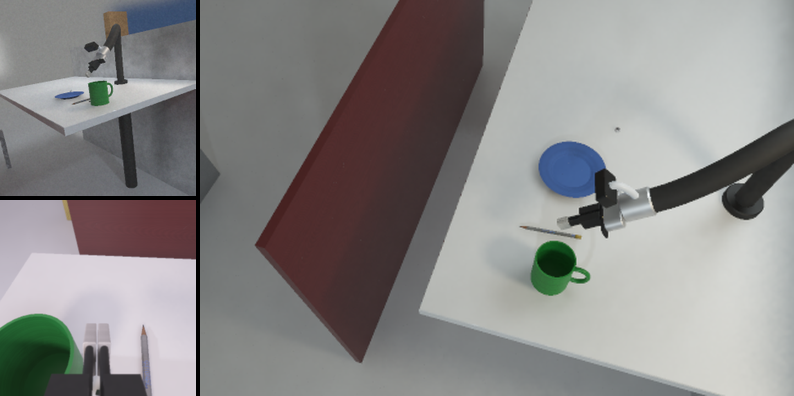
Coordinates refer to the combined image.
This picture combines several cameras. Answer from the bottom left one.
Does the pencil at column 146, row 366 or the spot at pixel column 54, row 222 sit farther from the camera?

the spot at pixel column 54, row 222

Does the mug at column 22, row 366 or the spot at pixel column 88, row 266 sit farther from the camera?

the spot at pixel column 88, row 266

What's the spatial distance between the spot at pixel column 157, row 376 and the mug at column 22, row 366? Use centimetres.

about 15.5 centimetres

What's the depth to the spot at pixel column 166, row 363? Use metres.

about 0.224 metres

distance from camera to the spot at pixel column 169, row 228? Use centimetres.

about 57.7 centimetres

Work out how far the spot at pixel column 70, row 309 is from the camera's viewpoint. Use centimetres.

about 29.0 centimetres

